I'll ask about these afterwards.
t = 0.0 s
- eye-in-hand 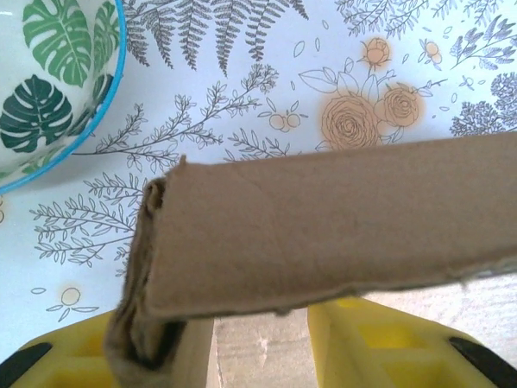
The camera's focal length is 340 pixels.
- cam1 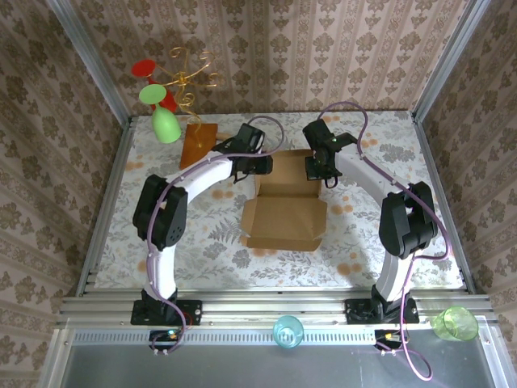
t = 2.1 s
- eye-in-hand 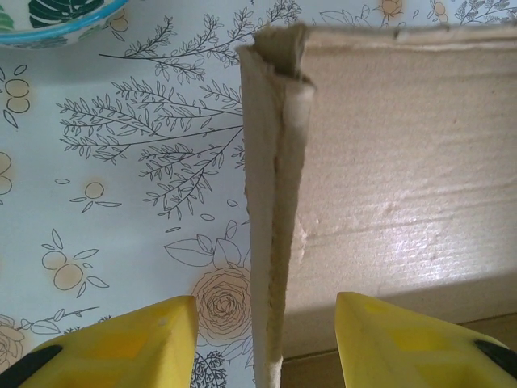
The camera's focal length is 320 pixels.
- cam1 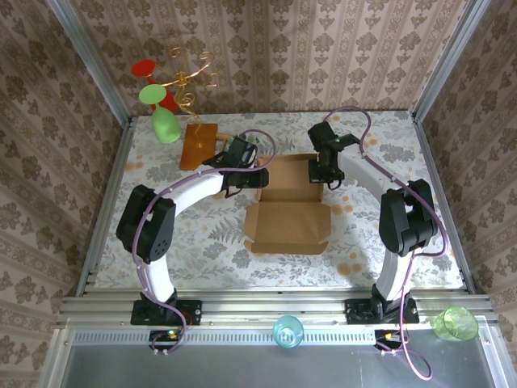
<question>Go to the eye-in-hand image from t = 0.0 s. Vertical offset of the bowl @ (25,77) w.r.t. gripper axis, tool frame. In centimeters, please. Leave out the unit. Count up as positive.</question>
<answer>+4.7</answer>
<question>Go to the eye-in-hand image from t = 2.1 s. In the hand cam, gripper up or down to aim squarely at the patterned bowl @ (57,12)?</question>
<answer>up</answer>
